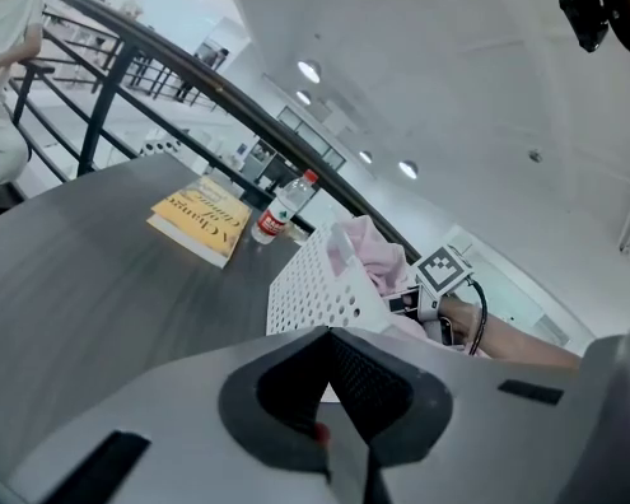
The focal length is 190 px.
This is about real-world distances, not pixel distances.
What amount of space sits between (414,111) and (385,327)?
4773 millimetres

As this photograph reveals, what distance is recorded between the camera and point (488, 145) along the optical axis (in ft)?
7.824

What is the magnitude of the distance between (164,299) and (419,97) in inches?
180.61

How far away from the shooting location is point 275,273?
1.509 ft

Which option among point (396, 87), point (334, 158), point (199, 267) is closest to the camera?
point (199, 267)

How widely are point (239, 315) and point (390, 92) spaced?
4874mm

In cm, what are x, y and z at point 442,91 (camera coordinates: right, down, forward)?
(220.1, -278.2, 227.8)

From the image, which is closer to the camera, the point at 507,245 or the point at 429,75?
the point at 429,75

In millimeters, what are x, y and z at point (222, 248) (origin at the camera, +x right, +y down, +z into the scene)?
(-174, -4, 345)

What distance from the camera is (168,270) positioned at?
0.262 meters

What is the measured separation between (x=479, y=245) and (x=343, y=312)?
5590mm

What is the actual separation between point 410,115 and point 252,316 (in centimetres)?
489.9

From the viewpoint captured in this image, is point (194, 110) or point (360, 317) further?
point (194, 110)

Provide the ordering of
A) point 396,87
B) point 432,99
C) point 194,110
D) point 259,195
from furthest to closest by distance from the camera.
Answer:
1. point 194,110
2. point 396,87
3. point 432,99
4. point 259,195

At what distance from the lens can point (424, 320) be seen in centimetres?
26.5

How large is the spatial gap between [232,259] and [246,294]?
0.287 feet

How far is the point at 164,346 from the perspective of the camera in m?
0.191

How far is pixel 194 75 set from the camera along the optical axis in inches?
15.73

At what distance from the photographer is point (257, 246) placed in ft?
1.599

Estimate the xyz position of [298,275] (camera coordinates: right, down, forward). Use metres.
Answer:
(-0.027, 0.039, 0.318)

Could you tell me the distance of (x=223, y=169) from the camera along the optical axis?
2.003ft

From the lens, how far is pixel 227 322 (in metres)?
0.281

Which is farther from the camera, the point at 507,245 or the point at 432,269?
the point at 507,245
